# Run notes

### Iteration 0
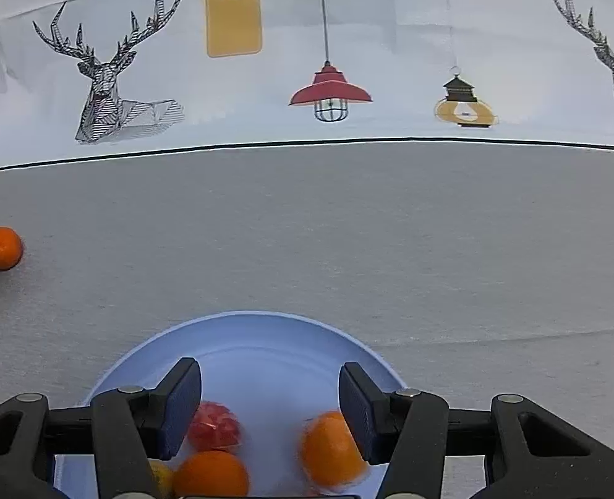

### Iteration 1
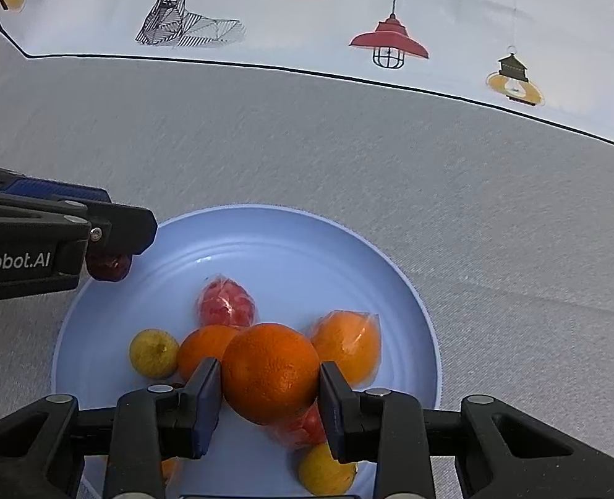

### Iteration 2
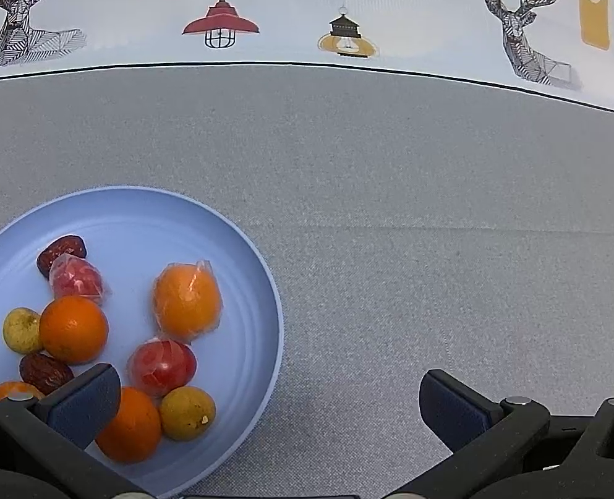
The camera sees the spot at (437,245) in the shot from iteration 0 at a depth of 33.5 cm.
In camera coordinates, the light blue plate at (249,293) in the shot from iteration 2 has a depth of 26.1 cm.
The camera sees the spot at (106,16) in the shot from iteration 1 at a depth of 47.9 cm.
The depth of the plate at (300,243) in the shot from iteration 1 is 28.4 cm.
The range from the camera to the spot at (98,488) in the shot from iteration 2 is 5.7 cm.
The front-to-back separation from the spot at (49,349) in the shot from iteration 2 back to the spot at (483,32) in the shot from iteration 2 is 29.7 cm.
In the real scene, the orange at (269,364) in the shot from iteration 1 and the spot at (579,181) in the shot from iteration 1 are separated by 35.5 cm, point to point.
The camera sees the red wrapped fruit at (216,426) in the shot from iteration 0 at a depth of 22.4 cm.
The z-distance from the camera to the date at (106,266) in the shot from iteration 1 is 16.6 cm.
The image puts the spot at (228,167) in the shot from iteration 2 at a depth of 34.2 cm.
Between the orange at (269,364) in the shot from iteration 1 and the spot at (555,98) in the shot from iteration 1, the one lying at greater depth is the spot at (555,98) in the shot from iteration 1.
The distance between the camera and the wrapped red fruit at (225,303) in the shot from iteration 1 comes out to 23.3 cm.
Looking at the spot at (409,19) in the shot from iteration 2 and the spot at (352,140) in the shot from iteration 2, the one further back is the spot at (409,19) in the shot from iteration 2.
